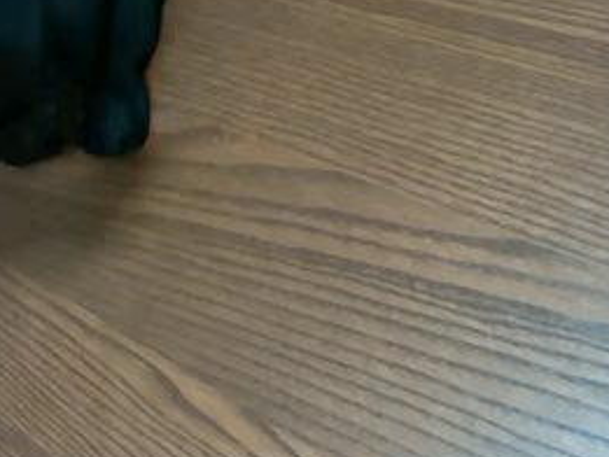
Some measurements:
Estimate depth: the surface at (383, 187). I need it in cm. 35.0
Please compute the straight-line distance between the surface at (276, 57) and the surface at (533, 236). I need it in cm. 17.4
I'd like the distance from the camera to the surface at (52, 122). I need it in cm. 35.9
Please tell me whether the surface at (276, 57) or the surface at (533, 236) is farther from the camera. surface at (276, 57)
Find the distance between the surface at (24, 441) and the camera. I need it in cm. 41.1
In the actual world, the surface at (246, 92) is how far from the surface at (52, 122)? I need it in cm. 10.0
